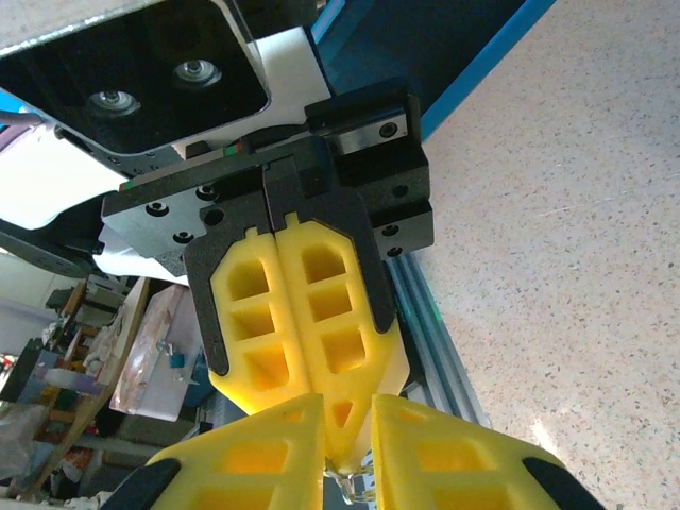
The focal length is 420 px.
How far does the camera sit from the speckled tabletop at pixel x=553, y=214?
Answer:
40.8 centimetres
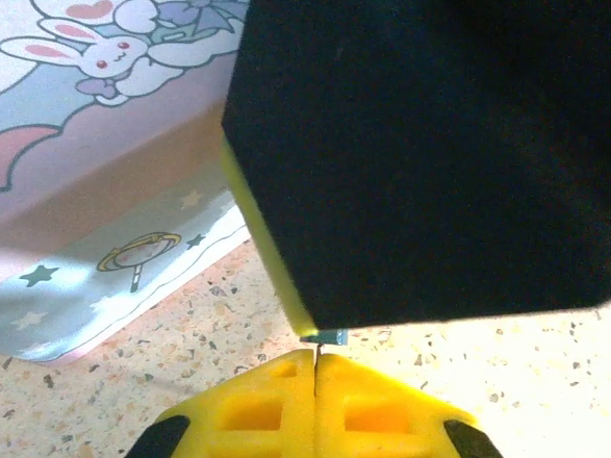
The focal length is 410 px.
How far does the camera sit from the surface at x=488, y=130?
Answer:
3.3 centimetres
